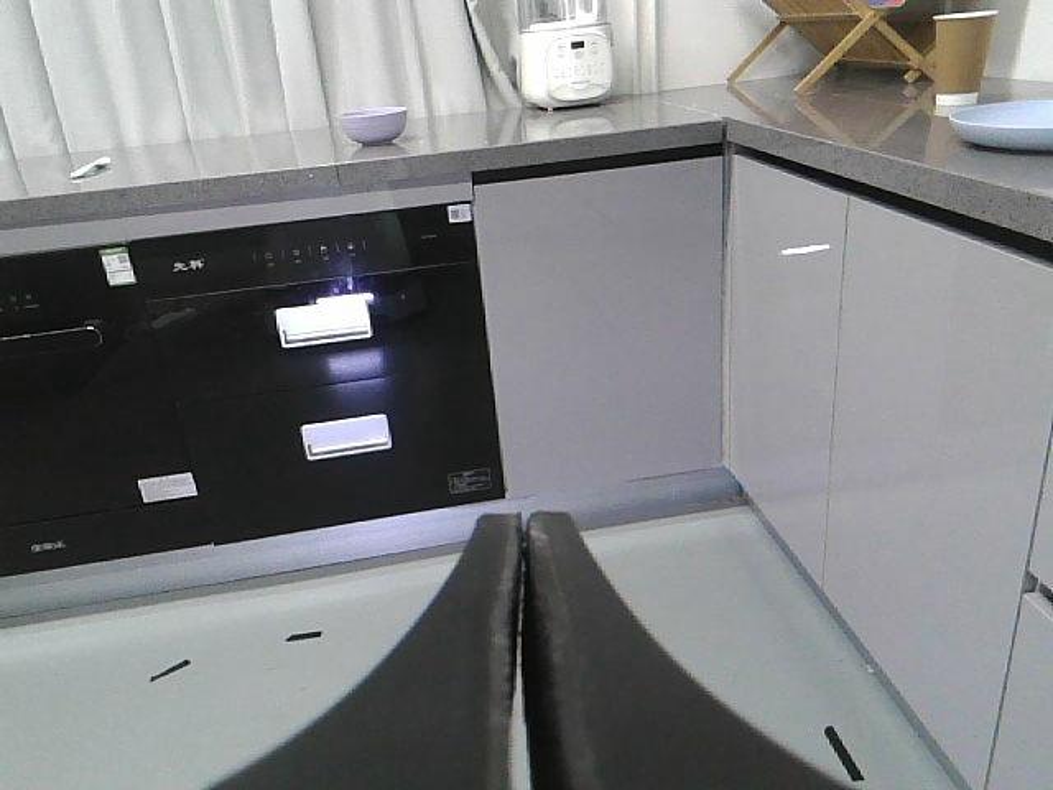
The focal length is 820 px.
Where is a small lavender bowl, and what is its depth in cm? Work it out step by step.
Pixel: (374, 125)
Opposite edges: (341, 126), (405, 126)
Size in pixels = 405 − 341 = 64 px
Real size ≈ 11.8 cm
Depth = focal length × real size ÷ size in pixels = 820 × 11.8 ÷ 64 = 151.2 cm
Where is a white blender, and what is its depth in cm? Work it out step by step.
Pixel: (563, 50)
Opposite edges: (519, 55), (612, 55)
Size in pixels = 612 − 519 = 93 px
Real size ≈ 21.3 cm
Depth = focal length × real size ÷ size in pixels = 820 × 21.3 ÷ 93 = 187.8 cm
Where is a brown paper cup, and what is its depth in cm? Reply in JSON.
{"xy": [963, 56], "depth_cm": 126.6}
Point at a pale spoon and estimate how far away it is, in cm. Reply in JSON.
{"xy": [91, 170], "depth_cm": 155.0}
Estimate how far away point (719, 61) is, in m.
2.031
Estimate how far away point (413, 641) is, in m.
0.083
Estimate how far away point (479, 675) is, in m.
0.076
